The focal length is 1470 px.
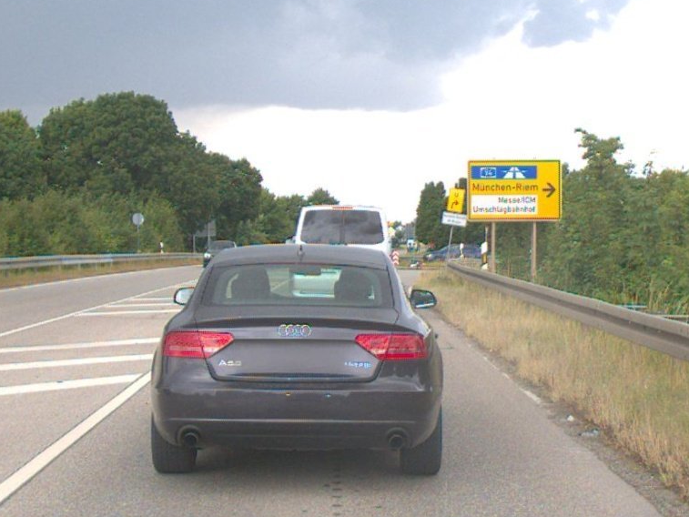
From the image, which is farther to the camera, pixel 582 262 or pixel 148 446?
pixel 582 262

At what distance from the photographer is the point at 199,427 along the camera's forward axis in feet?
27.4

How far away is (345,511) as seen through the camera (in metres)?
8.07

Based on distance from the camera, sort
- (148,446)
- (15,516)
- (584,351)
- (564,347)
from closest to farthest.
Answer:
(15,516), (148,446), (584,351), (564,347)

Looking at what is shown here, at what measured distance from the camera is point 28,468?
9354mm

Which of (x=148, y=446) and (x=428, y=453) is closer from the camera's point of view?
(x=428, y=453)

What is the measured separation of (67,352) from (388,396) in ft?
34.8

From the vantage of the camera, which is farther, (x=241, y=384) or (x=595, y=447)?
(x=595, y=447)

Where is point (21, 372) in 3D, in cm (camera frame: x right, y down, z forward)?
(-342, 115, 1566)

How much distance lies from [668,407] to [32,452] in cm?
465

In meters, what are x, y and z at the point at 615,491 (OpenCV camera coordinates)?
(1.61, 1.32, 8.72)

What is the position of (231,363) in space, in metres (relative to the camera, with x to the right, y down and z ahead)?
(-0.64, 0.57, 8.39)

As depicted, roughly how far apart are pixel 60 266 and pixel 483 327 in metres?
31.5

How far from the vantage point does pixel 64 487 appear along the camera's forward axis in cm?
866

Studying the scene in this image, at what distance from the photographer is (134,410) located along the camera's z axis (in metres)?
12.4

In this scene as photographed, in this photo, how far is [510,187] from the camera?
37530mm

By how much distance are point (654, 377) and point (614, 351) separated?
77.1 inches

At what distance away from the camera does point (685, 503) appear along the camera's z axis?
27.2 ft

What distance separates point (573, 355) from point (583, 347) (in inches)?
40.8

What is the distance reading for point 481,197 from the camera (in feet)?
123

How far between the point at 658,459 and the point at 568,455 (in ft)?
2.42

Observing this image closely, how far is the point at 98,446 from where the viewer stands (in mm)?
10550

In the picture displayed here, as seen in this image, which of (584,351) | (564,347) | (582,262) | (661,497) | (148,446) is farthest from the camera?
(582,262)
